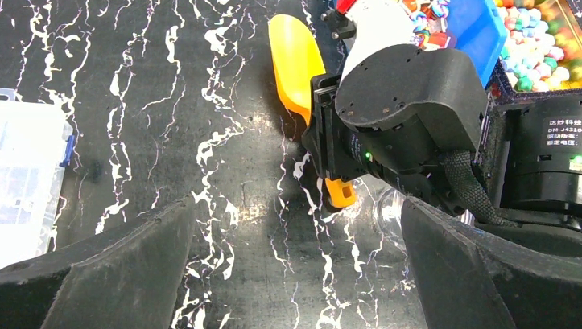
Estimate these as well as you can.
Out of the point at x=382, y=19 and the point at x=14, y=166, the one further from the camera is the point at x=14, y=166.
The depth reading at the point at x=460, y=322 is 3.7 inches.
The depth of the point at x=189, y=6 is 17.4 inches.
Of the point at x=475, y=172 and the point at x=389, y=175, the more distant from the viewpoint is the point at x=389, y=175.
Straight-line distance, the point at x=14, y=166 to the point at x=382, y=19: 13.5 inches.
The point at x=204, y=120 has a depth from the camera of 15.7 inches.
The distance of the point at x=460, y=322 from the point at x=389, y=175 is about 6.0 inches.
